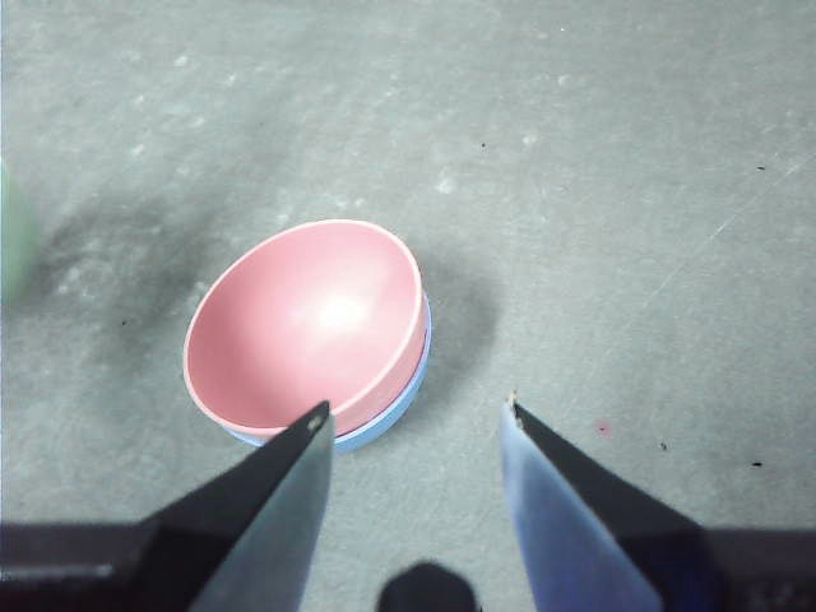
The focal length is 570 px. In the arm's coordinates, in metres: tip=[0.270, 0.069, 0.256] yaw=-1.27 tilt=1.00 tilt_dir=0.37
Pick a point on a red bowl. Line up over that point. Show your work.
Red bowl: pixel (306, 325)
Spot straight below the gripper: (456, 593)
Gap right in the image ≈ -0.101 m
Gap up in the image ≈ 0.170 m
Image right, in the arm's axes = (cos(yaw), sin(yaw)) = (cos(-1.27), sin(-1.27)) = (0.296, -0.955)
Image up, in the arm's axes = (-sin(yaw), cos(yaw)) = (0.955, 0.296)
Move = gap right · image right + gap up · image up = -0.101 · (0.296, -0.955) + 0.170 · (0.955, 0.296) = (0.132, 0.147) m
Goal = tip + move = (0.270, 0.069) + (0.132, 0.147) = (0.402, 0.216) m
Length of the move = √(0.132² + 0.147²) = 0.198 m
Lined up to begin with (within 0.02 m)? 0.198 ≥ 0.02, so no
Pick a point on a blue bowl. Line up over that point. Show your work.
Blue bowl: pixel (395, 408)
Spot straight below the gripper: (456, 593)
Gap right in the image ≈ -0.029 m
Gap up in the image ≈ 0.083 m
Image right, in the arm's axes = (cos(yaw), sin(yaw)) = (cos(-1.27), sin(-1.27)) = (0.296, -0.955)
Image up, in the arm's axes = (-sin(yaw), cos(yaw)) = (0.955, 0.296)
Move = gap right · image right + gap up · image up = -0.029 · (0.296, -0.955) + 0.083 · (0.955, 0.296) = (0.071, 0.052) m
Goal = tip + move = (0.270, 0.069) + (0.071, 0.052) = (0.341, 0.121) m
Length of the move = √(0.071² + 0.052²) = 0.088 m
Lined up to begin with (within 0.02 m)? 0.088 ≥ 0.02, so no
